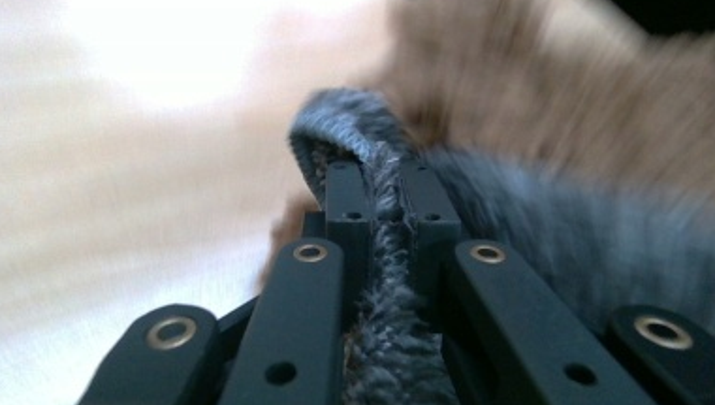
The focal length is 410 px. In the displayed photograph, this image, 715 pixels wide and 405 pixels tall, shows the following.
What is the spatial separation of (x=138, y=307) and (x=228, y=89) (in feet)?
0.47

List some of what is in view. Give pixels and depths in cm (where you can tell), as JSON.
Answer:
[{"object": "grey garment", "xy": [379, 245], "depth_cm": 9.5}, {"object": "brown mass", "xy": [554, 93]}]

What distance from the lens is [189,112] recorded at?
9.32 inches

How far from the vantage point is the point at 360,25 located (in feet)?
1.11

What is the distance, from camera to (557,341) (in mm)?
56

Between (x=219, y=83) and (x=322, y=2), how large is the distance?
0.14 metres

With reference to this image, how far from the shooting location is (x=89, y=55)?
236 mm

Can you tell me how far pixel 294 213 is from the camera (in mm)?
222

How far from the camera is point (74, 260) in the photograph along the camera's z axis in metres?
0.17

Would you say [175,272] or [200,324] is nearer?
[200,324]

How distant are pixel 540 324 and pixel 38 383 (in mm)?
177

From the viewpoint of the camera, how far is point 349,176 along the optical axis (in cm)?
10.2

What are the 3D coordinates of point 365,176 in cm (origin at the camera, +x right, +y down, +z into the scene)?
(0.2, -0.7, 11.1)

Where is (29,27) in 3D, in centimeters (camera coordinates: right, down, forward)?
(-19.3, -10.3, 23.3)

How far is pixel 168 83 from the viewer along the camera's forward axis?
243 mm

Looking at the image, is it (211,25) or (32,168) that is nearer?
(32,168)

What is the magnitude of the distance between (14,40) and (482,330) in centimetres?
29.1

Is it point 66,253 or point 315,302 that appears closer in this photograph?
point 315,302
